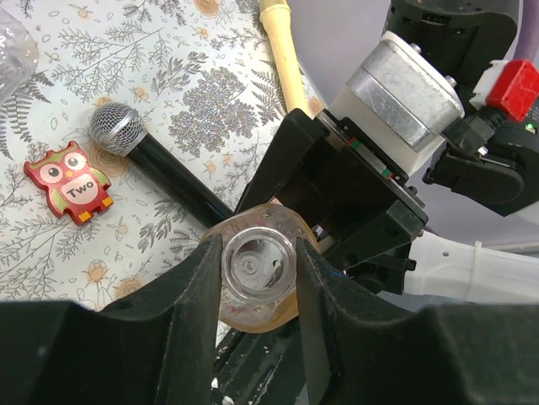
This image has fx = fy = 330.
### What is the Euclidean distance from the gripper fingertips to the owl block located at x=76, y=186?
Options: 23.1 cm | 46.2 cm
23.1 cm

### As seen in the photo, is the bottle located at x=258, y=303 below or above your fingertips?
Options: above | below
below

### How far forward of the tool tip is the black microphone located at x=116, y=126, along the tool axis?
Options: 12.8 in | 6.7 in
6.7 in

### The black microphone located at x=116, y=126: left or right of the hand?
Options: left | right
left

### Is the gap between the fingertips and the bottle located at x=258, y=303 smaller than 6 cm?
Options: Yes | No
Yes

